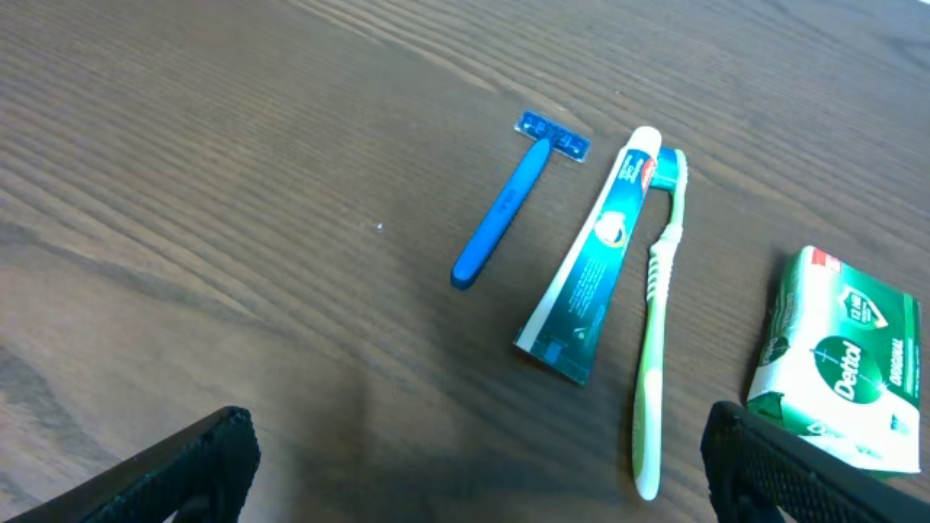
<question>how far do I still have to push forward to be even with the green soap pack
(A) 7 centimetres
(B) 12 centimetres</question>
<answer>A</answer>
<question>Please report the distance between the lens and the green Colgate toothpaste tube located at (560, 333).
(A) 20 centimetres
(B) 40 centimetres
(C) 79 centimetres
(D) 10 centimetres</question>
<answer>A</answer>
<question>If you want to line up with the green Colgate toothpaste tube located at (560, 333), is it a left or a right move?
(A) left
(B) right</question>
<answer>B</answer>
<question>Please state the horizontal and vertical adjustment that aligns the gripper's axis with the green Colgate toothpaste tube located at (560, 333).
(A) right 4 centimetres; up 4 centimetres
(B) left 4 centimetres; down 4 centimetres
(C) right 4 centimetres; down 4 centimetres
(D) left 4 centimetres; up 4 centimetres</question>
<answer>C</answer>
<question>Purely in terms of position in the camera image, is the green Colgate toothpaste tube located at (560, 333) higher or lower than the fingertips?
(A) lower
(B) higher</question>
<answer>B</answer>
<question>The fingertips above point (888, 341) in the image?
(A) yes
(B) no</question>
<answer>B</answer>
